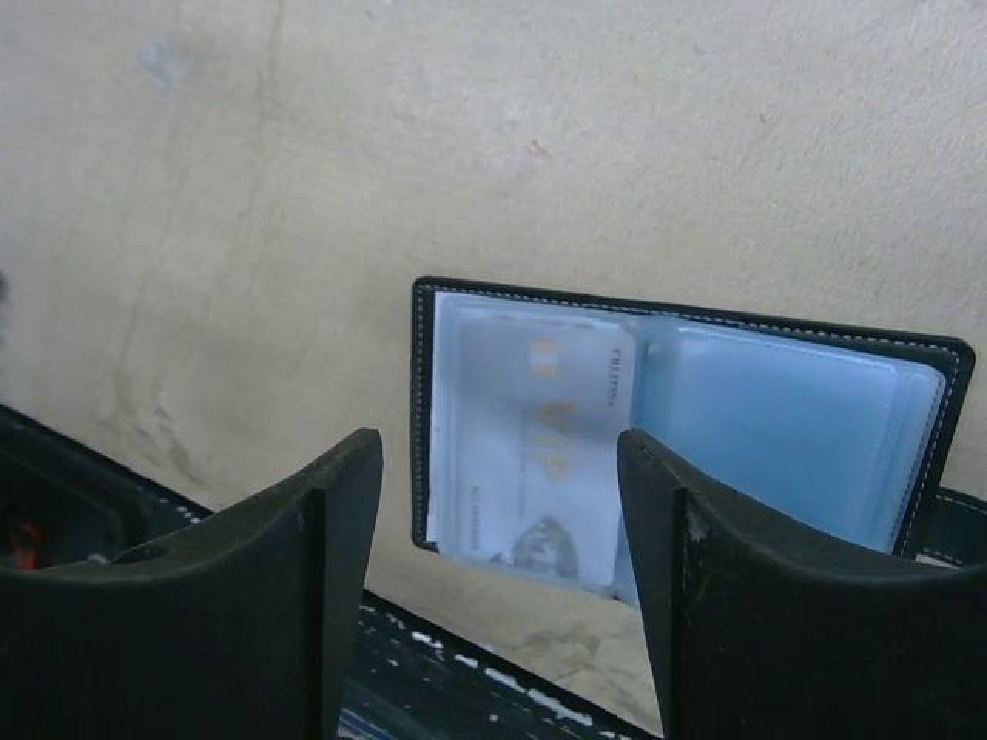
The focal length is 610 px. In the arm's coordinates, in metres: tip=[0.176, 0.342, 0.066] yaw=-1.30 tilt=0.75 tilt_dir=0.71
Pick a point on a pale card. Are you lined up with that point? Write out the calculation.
Pale card: at (540, 447)
Where the gripper would land if it went straight down: (552, 399)
Gap right in the picture ~ -0.005 m
Gap up in the picture ~ -0.016 m
Picture right, in the arm's axes = (cos(yaw), sin(yaw)) = (cos(-1.30), sin(-1.30)) = (0.267, -0.964)
Picture up, in the arm's axes = (-sin(yaw), cos(yaw)) = (0.964, 0.267)
Move = gap right * picture right + gap up * picture up = -0.005 * (0.267, -0.964) + (-0.016) * (0.964, 0.267) = (-0.017, 0.001) m
New position = tip + move = (0.176, 0.342) + (-0.017, 0.001) = (0.159, 0.343) m
Distance to move = sqrt((-0.017)**2 + 0.001**2) = 0.017 m
Lined up (within 0.02 m)? 0.017 < 0.02, so yes
